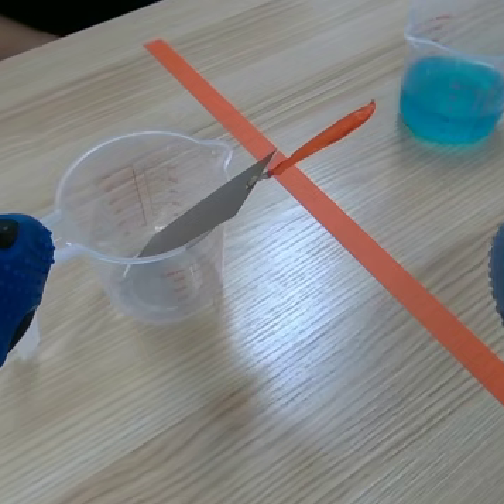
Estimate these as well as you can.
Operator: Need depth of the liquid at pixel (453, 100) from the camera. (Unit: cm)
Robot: The liquid at pixel (453, 100) sits about 39.2 centimeters away.
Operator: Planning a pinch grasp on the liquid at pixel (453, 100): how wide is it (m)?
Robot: 0.074 meters wide.
